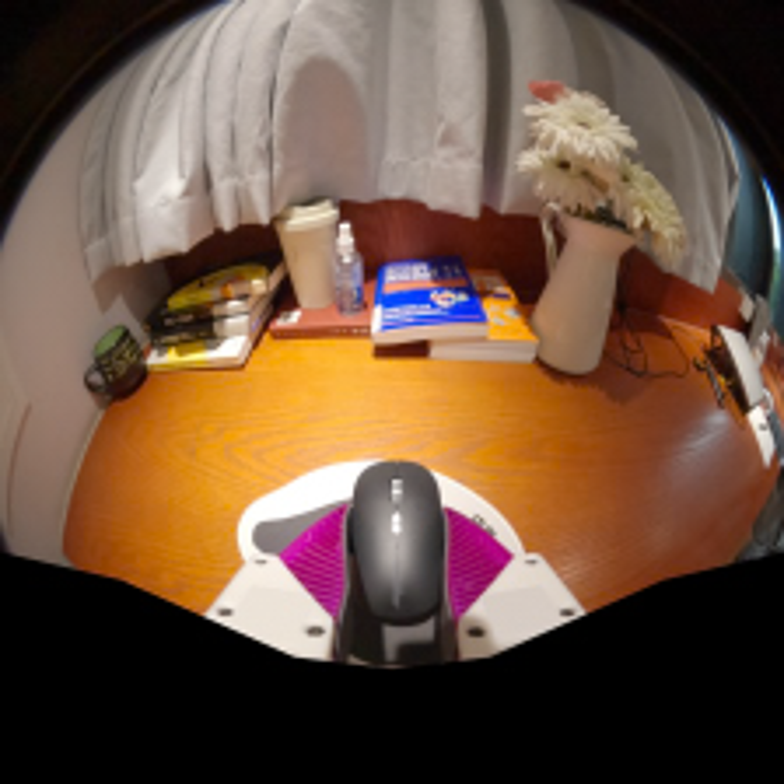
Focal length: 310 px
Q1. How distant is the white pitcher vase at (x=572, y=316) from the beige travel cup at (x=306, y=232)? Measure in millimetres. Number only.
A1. 367

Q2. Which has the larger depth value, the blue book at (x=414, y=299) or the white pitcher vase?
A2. blue book

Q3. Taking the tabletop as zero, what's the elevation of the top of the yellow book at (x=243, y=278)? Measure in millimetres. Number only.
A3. 97

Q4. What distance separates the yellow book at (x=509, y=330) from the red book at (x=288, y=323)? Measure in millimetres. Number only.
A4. 318

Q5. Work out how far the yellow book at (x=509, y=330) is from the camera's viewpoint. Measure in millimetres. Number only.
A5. 391

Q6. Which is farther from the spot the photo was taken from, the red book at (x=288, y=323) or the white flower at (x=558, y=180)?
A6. red book

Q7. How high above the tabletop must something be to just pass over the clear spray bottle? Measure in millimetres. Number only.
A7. 151

